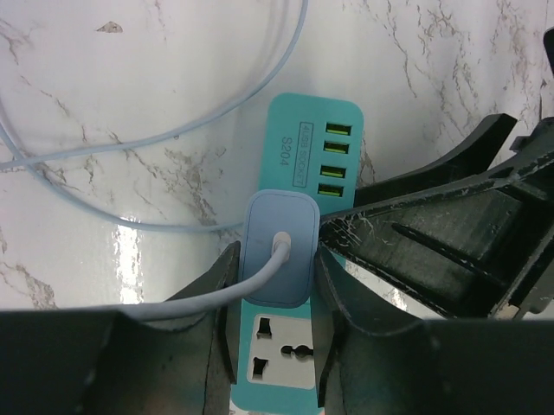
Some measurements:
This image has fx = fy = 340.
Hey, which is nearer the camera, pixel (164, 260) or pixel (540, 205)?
pixel (540, 205)
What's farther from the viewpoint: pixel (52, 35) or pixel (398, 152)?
pixel (398, 152)
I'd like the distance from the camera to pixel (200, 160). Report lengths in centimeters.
about 19.1 cm
